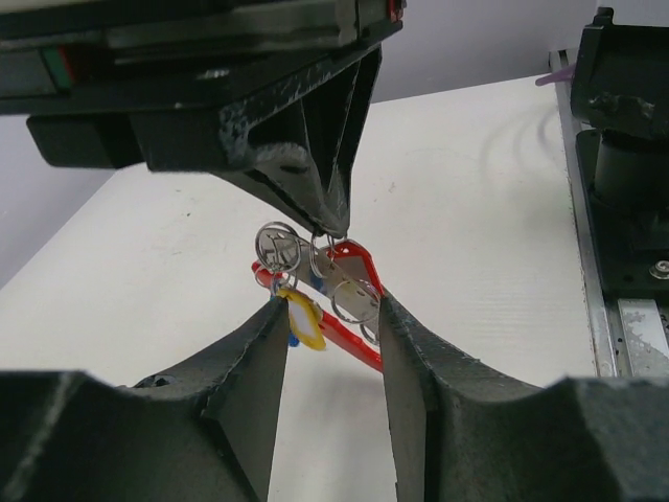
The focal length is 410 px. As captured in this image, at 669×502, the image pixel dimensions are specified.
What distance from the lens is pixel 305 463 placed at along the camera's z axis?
268 mm

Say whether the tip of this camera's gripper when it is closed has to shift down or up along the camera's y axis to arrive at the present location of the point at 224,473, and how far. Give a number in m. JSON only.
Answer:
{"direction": "down", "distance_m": 0.018}

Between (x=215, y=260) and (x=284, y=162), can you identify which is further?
(x=215, y=260)

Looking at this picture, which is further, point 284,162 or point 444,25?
point 444,25

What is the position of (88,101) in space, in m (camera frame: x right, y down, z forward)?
(-0.045, -0.028, 0.073)

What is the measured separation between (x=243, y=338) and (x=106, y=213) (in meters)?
0.622

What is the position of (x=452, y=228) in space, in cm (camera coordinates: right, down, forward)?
(10.7, -2.4, 37.5)

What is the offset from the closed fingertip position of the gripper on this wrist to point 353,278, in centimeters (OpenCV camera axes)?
(0.9, -0.7, 4.0)

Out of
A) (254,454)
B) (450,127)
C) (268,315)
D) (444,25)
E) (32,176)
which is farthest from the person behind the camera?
(32,176)

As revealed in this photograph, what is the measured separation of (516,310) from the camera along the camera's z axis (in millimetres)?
298

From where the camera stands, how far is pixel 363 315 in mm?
197

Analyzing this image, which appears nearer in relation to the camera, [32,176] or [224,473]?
[224,473]

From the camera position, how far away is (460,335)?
0.298 meters

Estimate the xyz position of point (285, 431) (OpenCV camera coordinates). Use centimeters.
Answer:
(-3.5, 12.4, 28.8)

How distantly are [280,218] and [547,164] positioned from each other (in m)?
0.281

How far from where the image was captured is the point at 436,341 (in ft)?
0.329

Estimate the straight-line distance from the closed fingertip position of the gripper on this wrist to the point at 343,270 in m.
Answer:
0.040

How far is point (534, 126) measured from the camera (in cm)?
44.1

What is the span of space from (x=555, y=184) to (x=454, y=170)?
99mm

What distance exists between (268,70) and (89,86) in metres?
0.032

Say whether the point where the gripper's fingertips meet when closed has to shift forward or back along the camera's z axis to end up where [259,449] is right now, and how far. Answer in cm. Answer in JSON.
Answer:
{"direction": "back", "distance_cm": 5.3}

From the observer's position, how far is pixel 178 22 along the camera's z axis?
0.067 metres

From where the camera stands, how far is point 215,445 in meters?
0.062

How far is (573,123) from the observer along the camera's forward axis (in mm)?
421

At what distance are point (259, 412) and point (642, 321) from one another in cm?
27.9

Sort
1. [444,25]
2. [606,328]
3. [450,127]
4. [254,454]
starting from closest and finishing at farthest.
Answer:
[254,454] → [606,328] → [450,127] → [444,25]

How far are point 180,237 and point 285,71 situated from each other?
0.466m
